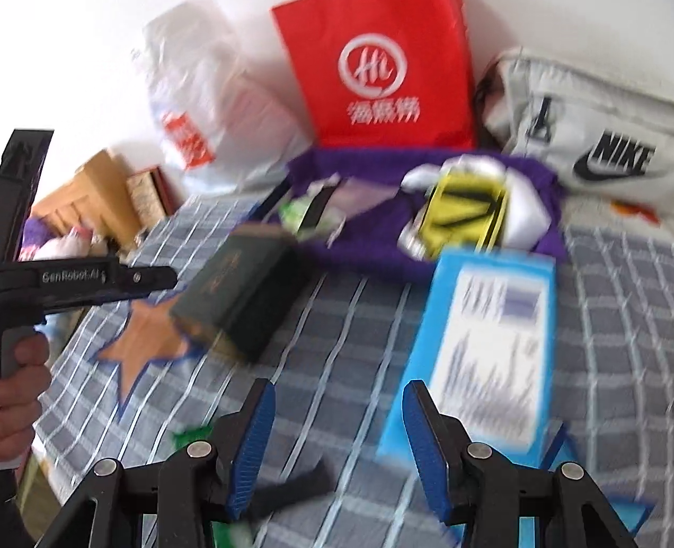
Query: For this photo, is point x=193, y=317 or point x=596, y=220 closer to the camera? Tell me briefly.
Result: Point x=193, y=317, it seems.
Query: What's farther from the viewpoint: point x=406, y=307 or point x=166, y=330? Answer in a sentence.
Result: Point x=166, y=330 is the more distant one.
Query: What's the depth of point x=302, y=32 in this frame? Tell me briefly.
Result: Looks like 34.1 centimetres.
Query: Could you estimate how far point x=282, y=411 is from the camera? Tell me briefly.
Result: Depth: 23.7 centimetres.
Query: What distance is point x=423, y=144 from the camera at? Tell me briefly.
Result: Somewhere near 40.6 centimetres.
